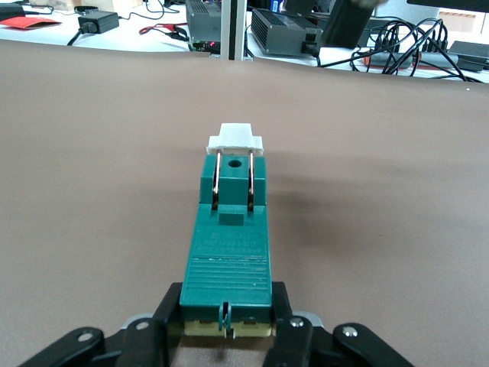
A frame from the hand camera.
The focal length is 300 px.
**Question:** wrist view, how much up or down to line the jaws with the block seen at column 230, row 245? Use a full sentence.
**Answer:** To bring the jaws onto the block seen at column 230, row 245 vertically in the wrist view, the gripper should travel 0.032 meters up.

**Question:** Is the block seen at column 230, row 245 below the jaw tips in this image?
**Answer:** No.

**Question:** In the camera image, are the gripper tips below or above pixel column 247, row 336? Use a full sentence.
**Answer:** The gripper tips appear above pixel column 247, row 336 in the camera image.

